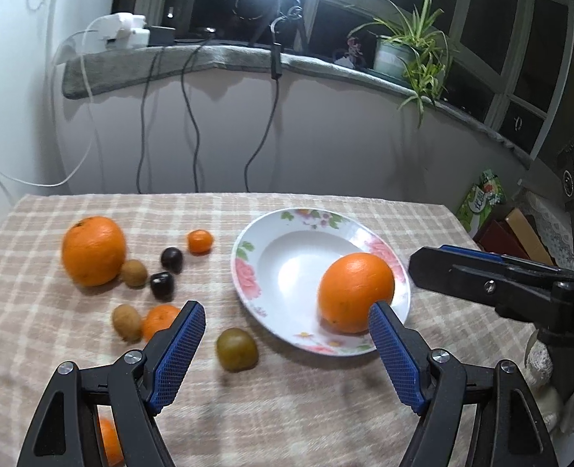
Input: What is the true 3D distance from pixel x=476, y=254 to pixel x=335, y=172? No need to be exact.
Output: About 20 inches apart.
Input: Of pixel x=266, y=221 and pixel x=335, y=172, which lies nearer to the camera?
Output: It looks like pixel x=266, y=221 is nearer.
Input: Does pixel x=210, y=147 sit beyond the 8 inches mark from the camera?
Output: yes
